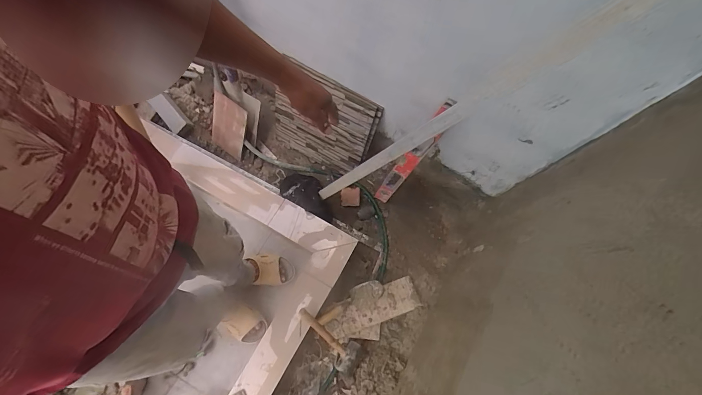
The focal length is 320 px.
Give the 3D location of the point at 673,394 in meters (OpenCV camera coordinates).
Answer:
(0.314, 0.192, 0.314)

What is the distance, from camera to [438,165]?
3.865 ft

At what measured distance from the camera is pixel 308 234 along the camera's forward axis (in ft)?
3.830

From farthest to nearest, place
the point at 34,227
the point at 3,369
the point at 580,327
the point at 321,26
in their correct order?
the point at 321,26 > the point at 580,327 > the point at 3,369 > the point at 34,227

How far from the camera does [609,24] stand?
1.423 ft

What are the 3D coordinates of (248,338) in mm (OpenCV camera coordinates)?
(-344, 475, 1086)

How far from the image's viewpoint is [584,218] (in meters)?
0.598

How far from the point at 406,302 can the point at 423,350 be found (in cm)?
18.4

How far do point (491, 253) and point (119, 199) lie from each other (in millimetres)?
910

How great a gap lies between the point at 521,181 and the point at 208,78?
1.339 meters

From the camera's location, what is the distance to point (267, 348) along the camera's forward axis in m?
1.066

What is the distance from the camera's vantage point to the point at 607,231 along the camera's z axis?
52.6cm

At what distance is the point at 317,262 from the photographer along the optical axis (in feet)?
3.765

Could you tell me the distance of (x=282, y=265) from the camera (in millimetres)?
1165

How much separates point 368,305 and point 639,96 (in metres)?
0.939

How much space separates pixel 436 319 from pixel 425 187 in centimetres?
52.2

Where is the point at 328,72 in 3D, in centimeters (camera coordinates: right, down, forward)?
(-7.2, -39.1, 101.0)

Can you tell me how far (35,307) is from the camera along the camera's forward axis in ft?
0.777

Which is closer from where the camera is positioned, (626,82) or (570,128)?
(626,82)

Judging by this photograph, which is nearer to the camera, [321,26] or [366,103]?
[321,26]

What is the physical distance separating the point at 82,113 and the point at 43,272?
11.7 centimetres

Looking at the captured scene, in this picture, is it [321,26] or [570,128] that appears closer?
[570,128]

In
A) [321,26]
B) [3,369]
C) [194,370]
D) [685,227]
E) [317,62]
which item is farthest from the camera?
[194,370]
